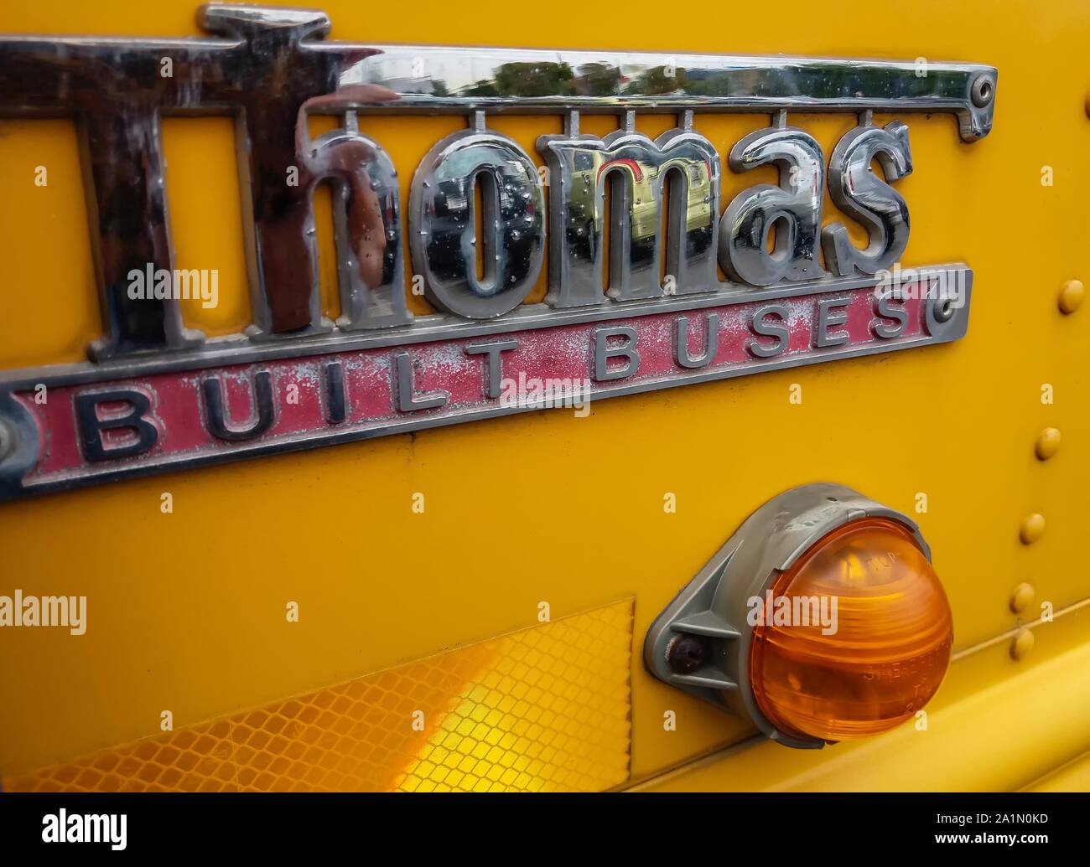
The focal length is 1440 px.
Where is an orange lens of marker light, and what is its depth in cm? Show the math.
Pixel: (853, 635)
Edge pixels: (794, 733), (911, 535)
Size in pixels = √((911 - 794)² + (733 - 535)²) = 230 px
Actual size ≈ 5.9 cm
Depth = focal length × actual size / size in pixels = 1440 × 5.9 / 230 = 36.9 cm
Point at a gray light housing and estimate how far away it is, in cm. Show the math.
Pixel: (750, 580)
Edge pixels: (682, 688), (833, 485)
Size in pixels = √((833 - 682)² + (688 - 485)²) = 253 px
Actual size ≈ 6.6 cm
Depth = focal length × actual size / size in pixels = 1440 × 6.6 / 253 = 37.6 cm
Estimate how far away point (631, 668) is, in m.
0.38
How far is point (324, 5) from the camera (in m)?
0.31
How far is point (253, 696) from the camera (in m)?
0.33
